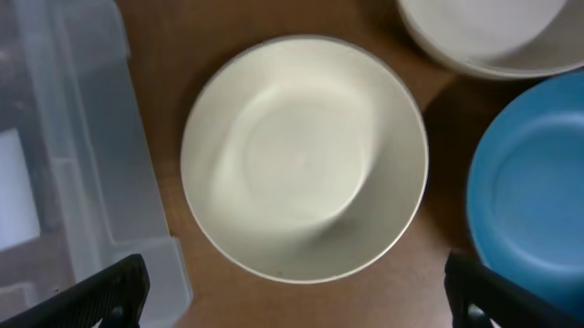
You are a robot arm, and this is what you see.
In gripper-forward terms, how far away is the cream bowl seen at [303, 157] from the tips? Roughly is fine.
0.20 m
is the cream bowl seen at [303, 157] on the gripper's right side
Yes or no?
yes
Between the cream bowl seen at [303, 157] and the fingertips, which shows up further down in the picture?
the fingertips
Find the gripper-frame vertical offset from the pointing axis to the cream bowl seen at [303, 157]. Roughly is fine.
down 0.04 m
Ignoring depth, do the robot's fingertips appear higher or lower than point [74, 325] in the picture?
higher
